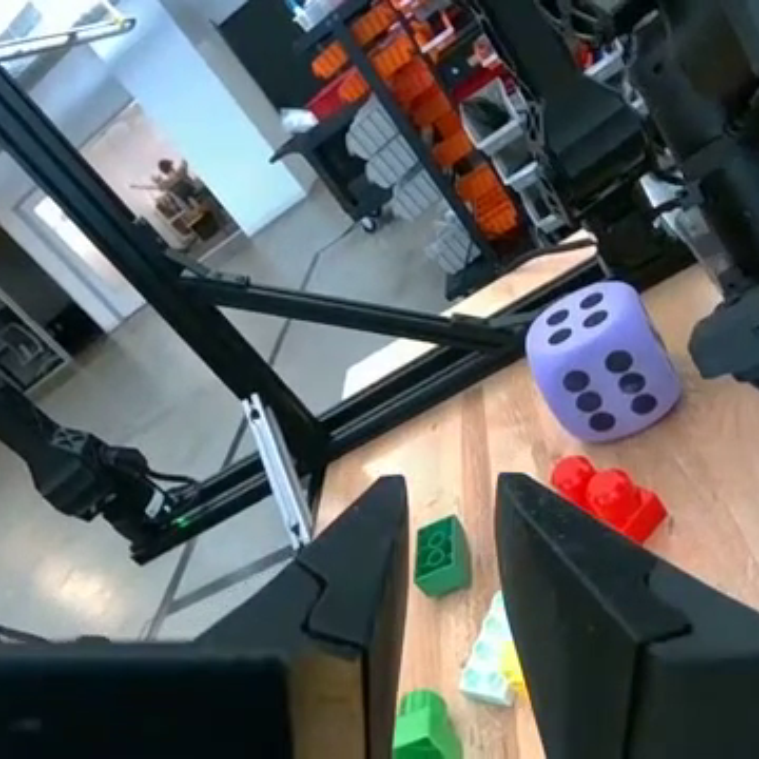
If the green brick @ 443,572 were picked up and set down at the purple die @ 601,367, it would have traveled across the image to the right.
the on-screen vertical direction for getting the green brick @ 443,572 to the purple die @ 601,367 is up
